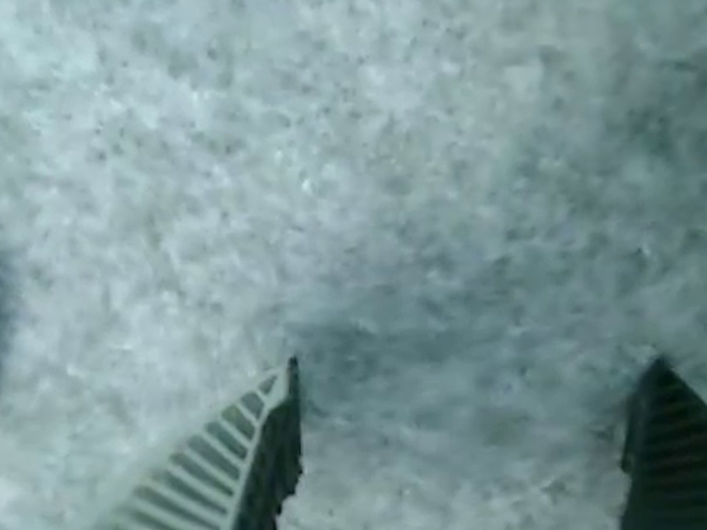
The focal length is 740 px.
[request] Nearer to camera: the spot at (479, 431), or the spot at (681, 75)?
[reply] the spot at (681, 75)
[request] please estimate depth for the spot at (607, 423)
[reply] 0.146 m
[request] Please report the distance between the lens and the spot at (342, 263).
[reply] 0.137 m
